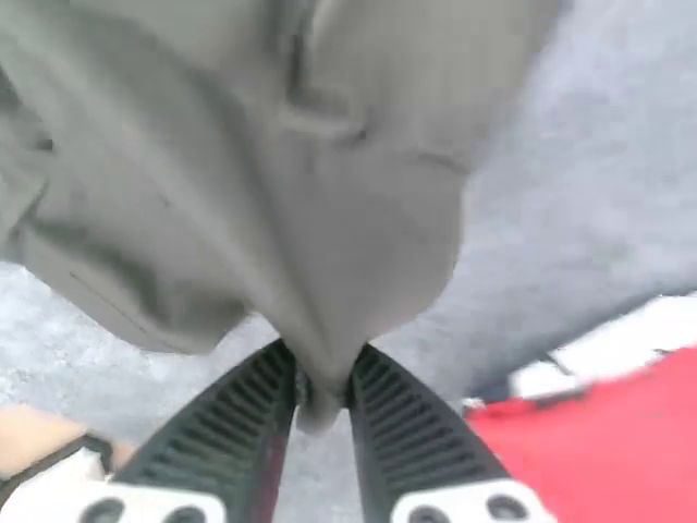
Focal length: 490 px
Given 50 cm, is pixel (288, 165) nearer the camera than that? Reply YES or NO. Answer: YES
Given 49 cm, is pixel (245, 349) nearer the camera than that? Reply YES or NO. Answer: YES
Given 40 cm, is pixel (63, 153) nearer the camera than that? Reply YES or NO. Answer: YES
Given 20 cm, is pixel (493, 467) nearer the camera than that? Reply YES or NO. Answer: YES
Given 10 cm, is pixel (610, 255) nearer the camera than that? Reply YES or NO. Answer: NO
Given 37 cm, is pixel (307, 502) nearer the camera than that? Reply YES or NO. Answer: YES
